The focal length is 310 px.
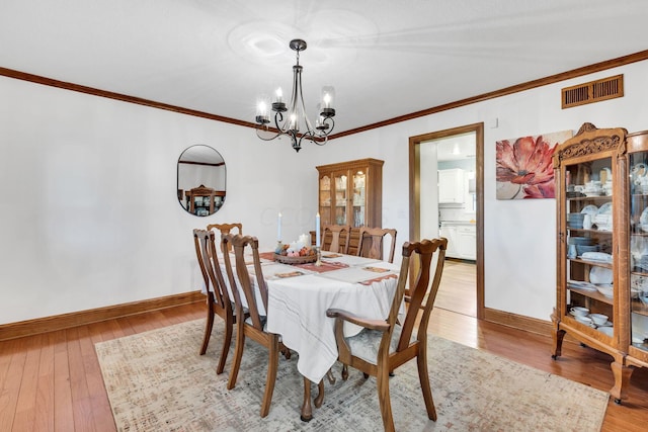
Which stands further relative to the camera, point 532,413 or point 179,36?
point 179,36

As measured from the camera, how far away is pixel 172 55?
252cm

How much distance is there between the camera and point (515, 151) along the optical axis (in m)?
3.14

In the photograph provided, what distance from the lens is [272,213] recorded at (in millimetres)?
4762

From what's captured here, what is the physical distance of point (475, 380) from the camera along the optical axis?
213 cm

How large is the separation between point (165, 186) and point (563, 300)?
4231 mm

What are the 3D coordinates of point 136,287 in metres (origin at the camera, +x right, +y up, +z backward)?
(-2.18, -0.84, -3.55)

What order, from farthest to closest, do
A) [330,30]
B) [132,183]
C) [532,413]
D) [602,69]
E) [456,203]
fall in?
[456,203] → [132,183] → [602,69] → [330,30] → [532,413]

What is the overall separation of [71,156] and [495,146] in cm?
445

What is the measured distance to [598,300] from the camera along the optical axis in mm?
2271

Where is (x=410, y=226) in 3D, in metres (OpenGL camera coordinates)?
(1.16, -0.14, -4.09)

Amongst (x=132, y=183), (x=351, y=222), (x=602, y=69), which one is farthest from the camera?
(x=351, y=222)

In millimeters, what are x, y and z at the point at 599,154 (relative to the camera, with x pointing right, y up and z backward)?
(1946, 436, -2152)

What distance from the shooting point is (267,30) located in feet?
7.14

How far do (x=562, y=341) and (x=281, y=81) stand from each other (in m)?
3.43

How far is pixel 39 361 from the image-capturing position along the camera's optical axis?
242 cm

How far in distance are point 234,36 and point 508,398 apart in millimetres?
3085

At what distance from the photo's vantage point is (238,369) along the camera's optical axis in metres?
2.03

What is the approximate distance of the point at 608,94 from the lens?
2.62m

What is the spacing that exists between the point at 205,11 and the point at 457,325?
3.51m

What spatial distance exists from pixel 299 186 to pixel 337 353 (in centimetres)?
372

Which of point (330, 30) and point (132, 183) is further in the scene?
point (132, 183)

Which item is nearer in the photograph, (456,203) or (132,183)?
(132,183)
